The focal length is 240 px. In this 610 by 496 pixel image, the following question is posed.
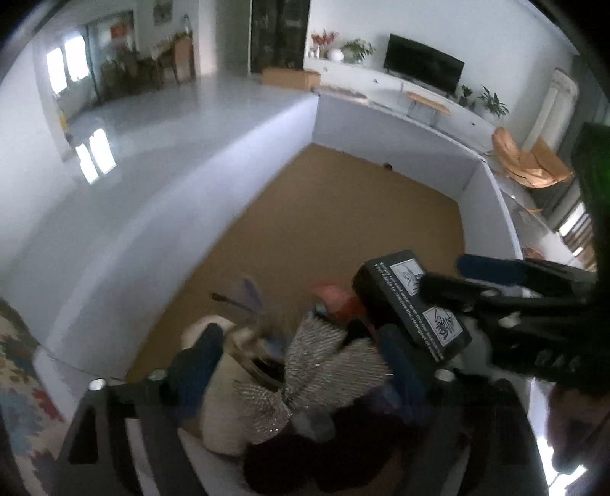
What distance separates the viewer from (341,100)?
1.093ft

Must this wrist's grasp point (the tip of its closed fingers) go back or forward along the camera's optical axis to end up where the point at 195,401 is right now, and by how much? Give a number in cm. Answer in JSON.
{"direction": "back", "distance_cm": 6.6}

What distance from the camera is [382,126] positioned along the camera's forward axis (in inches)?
13.08

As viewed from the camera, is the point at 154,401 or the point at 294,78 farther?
the point at 294,78

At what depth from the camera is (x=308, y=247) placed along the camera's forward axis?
254 millimetres

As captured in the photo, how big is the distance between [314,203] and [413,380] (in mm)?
263

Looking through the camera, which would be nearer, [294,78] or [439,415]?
[439,415]

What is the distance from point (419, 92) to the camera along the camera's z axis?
1792 millimetres

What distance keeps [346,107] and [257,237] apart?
0.28 metres

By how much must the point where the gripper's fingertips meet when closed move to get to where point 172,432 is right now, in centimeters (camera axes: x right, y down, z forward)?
(-3.2, 0.8, -8.7)

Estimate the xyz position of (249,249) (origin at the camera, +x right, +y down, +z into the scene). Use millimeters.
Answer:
(-53, -17, 250)

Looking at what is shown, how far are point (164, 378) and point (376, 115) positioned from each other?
1.396 feet

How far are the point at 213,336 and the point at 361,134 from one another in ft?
1.32

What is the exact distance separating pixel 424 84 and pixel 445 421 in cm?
298.0

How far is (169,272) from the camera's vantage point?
0.667 feet

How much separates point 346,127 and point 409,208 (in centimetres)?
18.6

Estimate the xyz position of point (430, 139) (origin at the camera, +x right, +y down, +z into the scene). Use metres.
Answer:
(0.217, -0.207, 0.306)

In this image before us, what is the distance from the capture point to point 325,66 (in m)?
2.02

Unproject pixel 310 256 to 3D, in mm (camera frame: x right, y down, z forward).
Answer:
(12, -9, 247)

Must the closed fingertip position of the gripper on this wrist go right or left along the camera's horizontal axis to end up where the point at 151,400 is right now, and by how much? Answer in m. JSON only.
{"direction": "left", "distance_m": 0.044}

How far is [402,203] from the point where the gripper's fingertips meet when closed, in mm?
271

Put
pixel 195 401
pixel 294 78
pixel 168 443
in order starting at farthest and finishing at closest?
pixel 294 78 > pixel 195 401 > pixel 168 443

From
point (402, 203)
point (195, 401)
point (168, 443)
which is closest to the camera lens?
point (168, 443)

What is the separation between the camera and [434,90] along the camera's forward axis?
1754 mm

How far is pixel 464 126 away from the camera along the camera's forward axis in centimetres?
179.5

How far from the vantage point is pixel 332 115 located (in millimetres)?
357
